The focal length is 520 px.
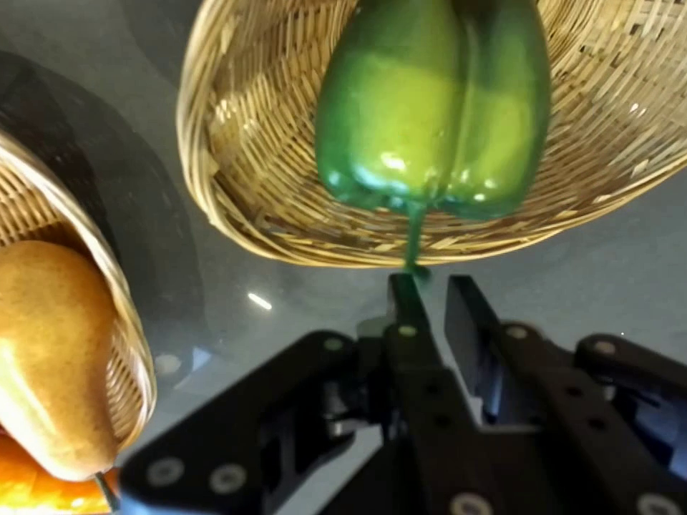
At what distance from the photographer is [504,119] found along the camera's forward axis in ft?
0.474

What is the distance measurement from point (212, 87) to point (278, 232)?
2.57 inches

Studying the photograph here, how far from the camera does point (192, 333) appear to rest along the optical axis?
31.7 cm

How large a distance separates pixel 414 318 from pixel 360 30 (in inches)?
3.25

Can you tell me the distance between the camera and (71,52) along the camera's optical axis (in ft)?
0.687

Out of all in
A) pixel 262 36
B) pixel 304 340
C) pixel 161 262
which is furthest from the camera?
pixel 161 262

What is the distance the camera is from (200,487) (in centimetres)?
8.1

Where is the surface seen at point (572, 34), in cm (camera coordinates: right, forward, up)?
(10.2, 23.6, 10.0)

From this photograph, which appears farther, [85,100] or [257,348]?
[257,348]

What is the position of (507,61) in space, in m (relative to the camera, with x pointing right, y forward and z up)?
(0.045, 0.144, 0.054)

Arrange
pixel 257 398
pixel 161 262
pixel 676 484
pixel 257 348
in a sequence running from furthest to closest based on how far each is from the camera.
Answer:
pixel 257 348 > pixel 161 262 > pixel 257 398 > pixel 676 484

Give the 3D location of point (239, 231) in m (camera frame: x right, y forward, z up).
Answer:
(-0.039, 0.195, 0.010)

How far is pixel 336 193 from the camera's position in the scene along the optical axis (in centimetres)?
16.8

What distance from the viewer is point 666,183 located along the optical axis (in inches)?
12.21

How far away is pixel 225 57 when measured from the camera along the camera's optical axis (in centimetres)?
16.4

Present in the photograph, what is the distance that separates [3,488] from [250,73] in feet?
0.726

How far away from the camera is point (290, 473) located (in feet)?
0.352

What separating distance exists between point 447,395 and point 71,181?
0.214 m

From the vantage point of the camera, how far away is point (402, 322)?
133 mm

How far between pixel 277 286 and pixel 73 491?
0.146 m

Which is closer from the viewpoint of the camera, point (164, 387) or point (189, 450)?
point (189, 450)

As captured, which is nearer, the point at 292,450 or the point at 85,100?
the point at 292,450

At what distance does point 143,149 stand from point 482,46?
6.32 inches
